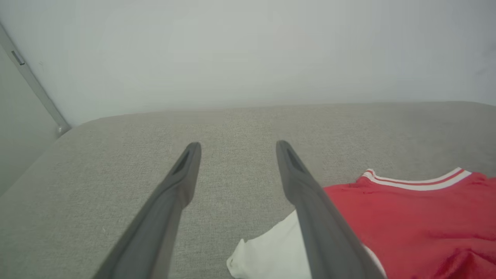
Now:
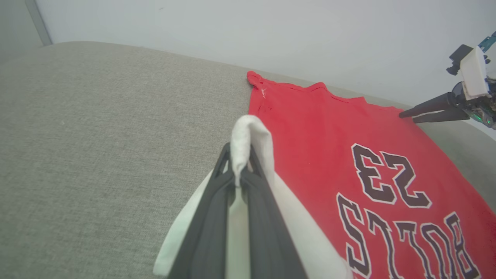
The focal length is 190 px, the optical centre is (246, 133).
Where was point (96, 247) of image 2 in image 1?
out of view
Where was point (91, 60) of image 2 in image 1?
[110, 145]
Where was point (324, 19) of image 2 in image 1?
[315, 40]
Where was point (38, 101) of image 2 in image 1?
[74, 209]
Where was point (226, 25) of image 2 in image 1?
[223, 69]
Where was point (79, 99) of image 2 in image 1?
[111, 197]
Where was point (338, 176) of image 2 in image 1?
[375, 222]
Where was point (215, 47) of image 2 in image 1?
[216, 90]
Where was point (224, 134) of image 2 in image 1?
[253, 203]
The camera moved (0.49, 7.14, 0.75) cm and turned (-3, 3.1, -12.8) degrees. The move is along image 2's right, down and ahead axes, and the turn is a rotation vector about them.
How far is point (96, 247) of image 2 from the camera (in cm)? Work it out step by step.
Same point in image 1: out of view, so can't triangulate
Depth by eye: about 13.1 cm
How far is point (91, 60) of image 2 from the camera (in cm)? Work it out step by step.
Same point in image 1: (110, 145)
Lens distortion: too large to triangulate
Depth by eye: about 30.5 cm
